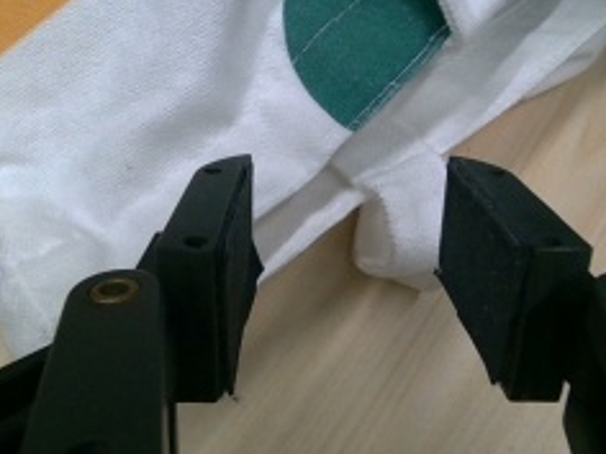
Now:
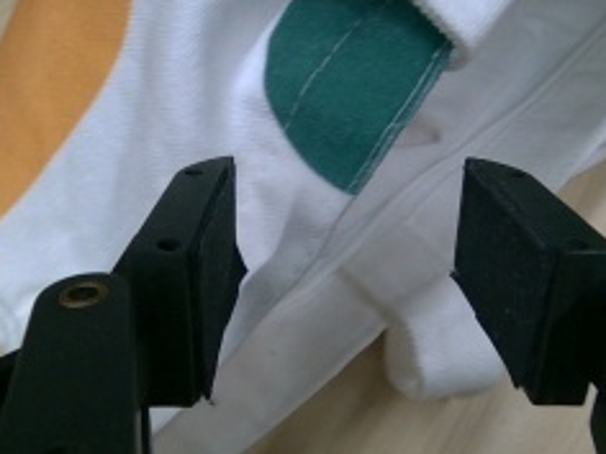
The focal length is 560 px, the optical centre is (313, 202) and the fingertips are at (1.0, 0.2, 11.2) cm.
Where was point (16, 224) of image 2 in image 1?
out of view
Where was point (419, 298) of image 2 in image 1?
[395, 170]
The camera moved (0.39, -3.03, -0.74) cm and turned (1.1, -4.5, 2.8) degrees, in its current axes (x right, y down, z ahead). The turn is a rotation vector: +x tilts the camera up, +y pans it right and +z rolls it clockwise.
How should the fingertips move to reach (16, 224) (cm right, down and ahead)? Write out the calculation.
Match in image 1: out of view, so can't triangulate
Depth by eye ≈ 14.5 cm
Right of the camera = (x - centre x) × depth / focal length = (16 - 313) × 14.5 / 560 = -7.7 cm
Down from the camera = (y - centre y) × depth / focal length = (224 - 202) × 14.5 / 560 = 0.6 cm
Offset = (right, down, depth) - fingertips = (-7.7, 0.6, 14.5) - (1.0, 0.2, 11.2) = (-8.7, 0.4, 3.3) cm
Is that point where the fingertips would close? no
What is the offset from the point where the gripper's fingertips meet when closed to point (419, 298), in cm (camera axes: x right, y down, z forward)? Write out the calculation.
Match in image 1: (395, 170)
Lens distortion: small
Corrected for the turn = (395, 170) rotated by (-1.1, 4.5, -2.8) degrees = (439, 175)
Parallax in y = 175 - 298 = -123 px
Pixels from centre = 175 - 202 = -27 px
Depth = (focal length × move down - pixels from centre × move ahead) / parallax = (560 × (-3.03) - (-27) × (-0.74)) / (-123) = (-1696.8 - 19.98) / (-123) = -1716.78 / (-123) = 14.0 cm
Right of the camera = (x - centre x) × depth / focal length = (419 - 313) × 14.0 / 560 = 2.6 cm
Down from the camera = (y - centre y) × depth / focal length = (298 - 202) × 14.0 / 560 = 2.4 cm
Offset = (right, down, depth) - fingertips = (2.6, 2.4, 14.0) - (1.0, 0.2, 11.2) = (1.6, 2.2, 2.8) cm
Is that point where the fingertips would close? no
